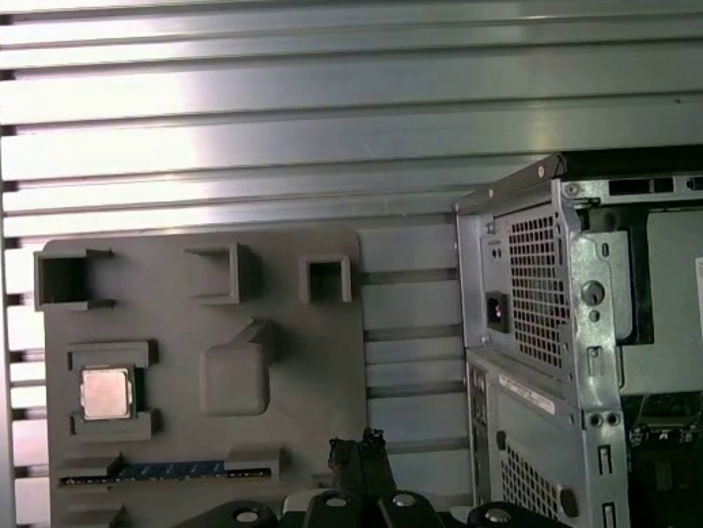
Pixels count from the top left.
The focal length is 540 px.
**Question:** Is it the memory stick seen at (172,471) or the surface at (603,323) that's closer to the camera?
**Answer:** The surface at (603,323) is closer to the camera.

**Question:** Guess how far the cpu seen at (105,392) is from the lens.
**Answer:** Approximately 349 millimeters.

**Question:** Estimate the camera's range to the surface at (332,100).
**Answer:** About 382 millimeters.

